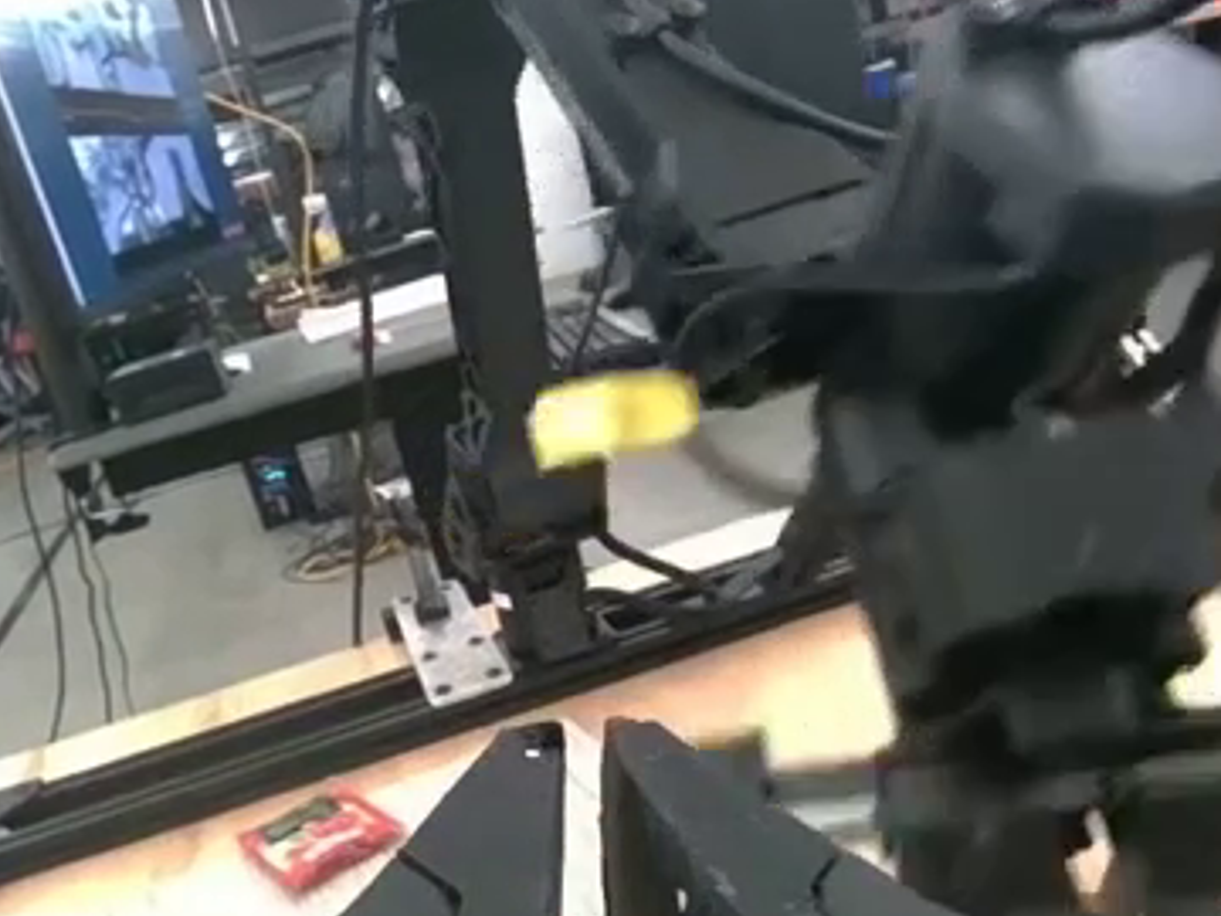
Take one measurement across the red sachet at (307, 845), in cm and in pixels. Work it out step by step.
Physical span ≈ 6.3 cm
Edges: (262, 870), (376, 809)
Span in the image = sqrt((376 - 262)^2 + (870 - 809)^2) = 129 px
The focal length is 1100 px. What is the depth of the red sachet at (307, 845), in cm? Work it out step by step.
Distance = focal length * physical span / span in the image = 1100 * 6.3 / 129 = 53.7 cm
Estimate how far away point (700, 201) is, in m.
0.320
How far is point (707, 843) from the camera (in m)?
0.076
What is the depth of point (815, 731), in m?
0.526
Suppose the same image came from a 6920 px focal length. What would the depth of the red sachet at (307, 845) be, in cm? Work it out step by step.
Distance = focal length * physical span / span in the image = 6920 * 6.3 / 129 = 338.0 cm
